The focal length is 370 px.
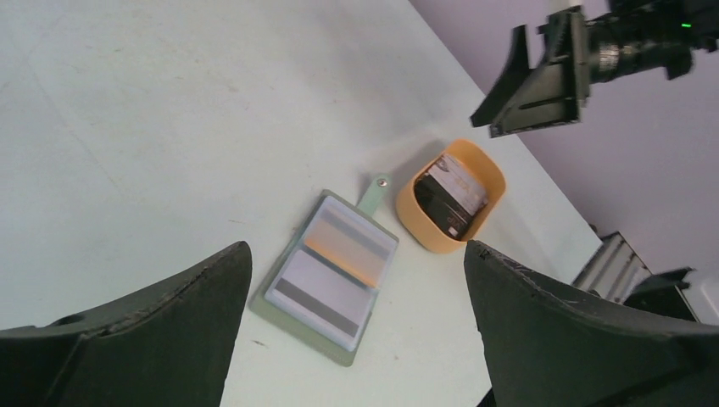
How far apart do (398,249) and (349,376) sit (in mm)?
150

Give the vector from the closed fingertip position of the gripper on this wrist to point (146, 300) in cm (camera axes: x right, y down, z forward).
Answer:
(-4.9, 0.5, -6.4)

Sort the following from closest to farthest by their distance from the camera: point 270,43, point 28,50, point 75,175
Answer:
point 75,175
point 28,50
point 270,43

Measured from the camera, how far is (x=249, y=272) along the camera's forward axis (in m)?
0.145

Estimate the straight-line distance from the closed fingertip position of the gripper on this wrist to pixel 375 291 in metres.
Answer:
0.226

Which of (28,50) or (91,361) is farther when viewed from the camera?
(28,50)

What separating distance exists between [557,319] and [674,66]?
359 millimetres

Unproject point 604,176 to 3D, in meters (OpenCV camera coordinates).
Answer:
(0.456, -0.052, 0.679)

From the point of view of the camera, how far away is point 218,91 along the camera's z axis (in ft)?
1.358

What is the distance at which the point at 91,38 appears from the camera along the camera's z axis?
1.217ft

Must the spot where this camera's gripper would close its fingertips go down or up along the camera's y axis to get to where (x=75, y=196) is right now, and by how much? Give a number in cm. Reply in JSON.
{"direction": "up", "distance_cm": 2.5}

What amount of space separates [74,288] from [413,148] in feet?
1.355

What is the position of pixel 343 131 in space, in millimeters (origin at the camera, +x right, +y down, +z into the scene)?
(-23, -97, 478)

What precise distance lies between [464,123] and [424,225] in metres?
0.293

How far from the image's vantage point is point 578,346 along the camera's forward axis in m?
0.071

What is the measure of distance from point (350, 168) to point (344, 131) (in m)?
0.060

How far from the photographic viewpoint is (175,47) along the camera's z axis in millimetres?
416

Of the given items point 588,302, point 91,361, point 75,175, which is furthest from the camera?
point 75,175

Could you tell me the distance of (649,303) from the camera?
1.282 ft

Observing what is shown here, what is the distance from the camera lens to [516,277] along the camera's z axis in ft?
0.329

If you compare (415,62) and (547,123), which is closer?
(547,123)

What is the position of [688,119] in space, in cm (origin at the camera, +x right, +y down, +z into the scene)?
(51.6, -13.4, 56.9)

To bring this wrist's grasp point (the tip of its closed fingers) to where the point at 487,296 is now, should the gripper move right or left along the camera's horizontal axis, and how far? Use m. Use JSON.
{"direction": "right", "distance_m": 0.044}

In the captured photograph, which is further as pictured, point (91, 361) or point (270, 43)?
point (270, 43)

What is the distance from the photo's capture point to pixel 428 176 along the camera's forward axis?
48.6 cm

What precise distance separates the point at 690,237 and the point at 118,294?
0.824 meters

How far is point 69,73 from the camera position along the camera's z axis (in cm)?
34.1
